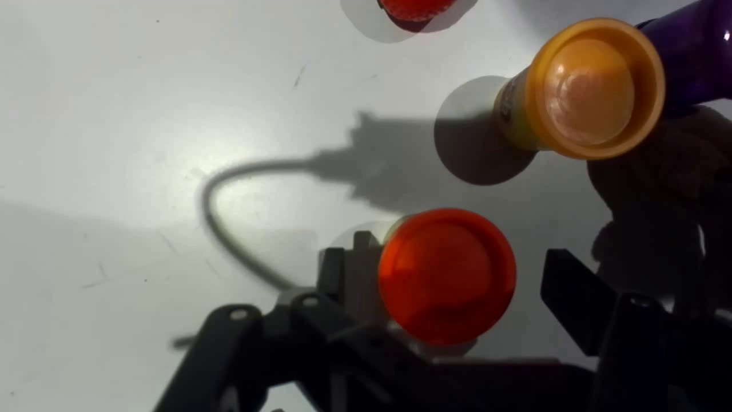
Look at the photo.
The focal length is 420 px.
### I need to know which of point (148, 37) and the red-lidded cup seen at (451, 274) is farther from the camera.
point (148, 37)

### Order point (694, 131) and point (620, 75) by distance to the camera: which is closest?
point (620, 75)

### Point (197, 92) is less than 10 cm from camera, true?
no

